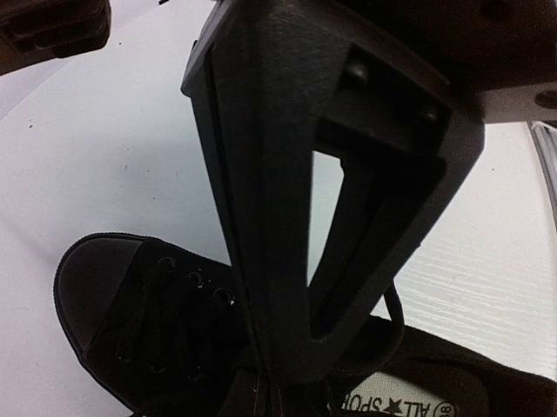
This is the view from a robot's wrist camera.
i need the depth for point (157, 104)
(in meters) 0.284m.
i need the depth for point (138, 189)
(in meters) 0.215m.
i need the depth for point (189, 245)
(in meters) 0.185m.
i need the depth for point (377, 243)
(in meters) 0.063m.
i need the depth for point (262, 69)
(in meters) 0.039m.
i need the depth for point (143, 97)
(in meters) 0.295m.
